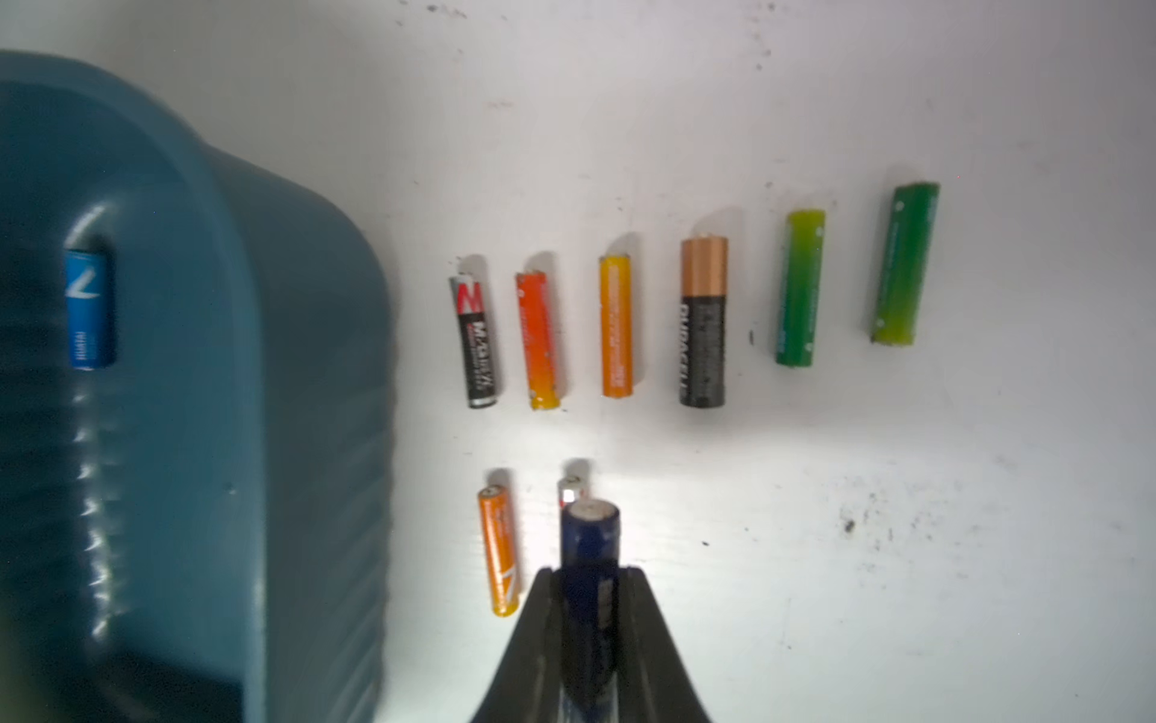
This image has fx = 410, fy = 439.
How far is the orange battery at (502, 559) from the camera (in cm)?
14.2
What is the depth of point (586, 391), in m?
0.140
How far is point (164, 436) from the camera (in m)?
0.165
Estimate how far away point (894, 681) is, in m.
0.139
